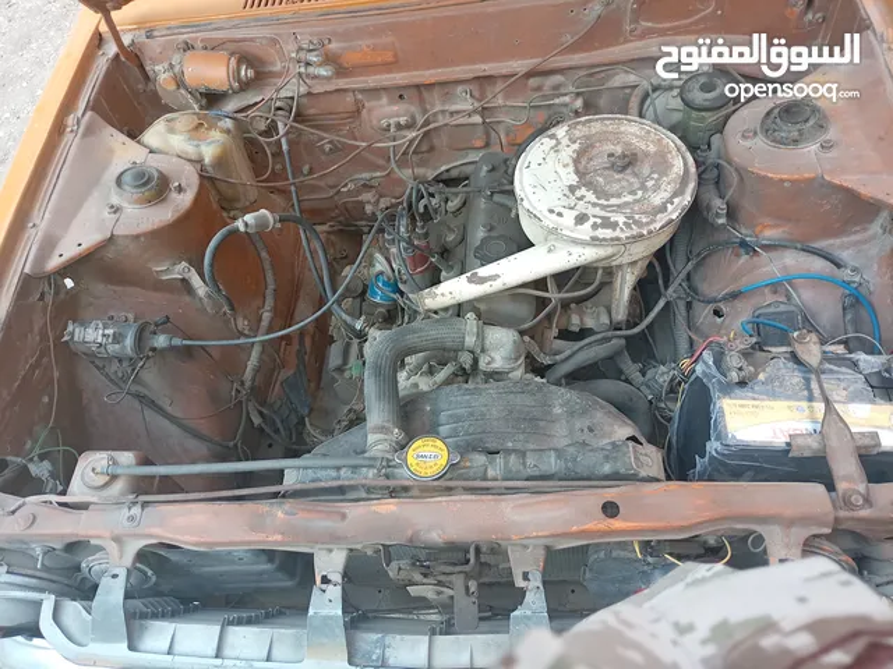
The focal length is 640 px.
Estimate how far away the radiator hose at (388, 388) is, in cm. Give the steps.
Edge pixels: (476, 318), (366, 452)
Real size ≈ 23.0 cm
Size in the image = √((476 − 366)² + (452 − 318)²) = 173 px
Depth = focal length × real size / size in the image = 640 × 23.0 / 173 = 85.1 cm
